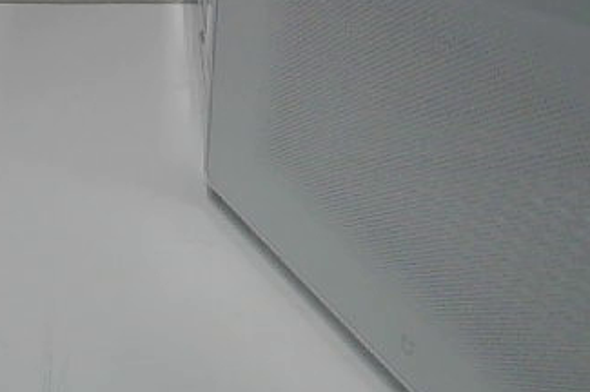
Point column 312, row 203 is 63 millimeters above the table.
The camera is 366 millimeters above the table.
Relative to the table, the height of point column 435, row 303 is 71 millimeters.
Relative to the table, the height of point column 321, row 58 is 141 millimeters.
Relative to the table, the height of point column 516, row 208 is 142 millimeters.
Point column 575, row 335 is 111 millimeters above the table.
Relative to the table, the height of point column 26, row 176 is 0 millimeters.
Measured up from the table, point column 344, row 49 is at 152 millimeters.
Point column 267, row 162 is 63 millimeters above the table.
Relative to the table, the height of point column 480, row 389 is 48 millimeters.
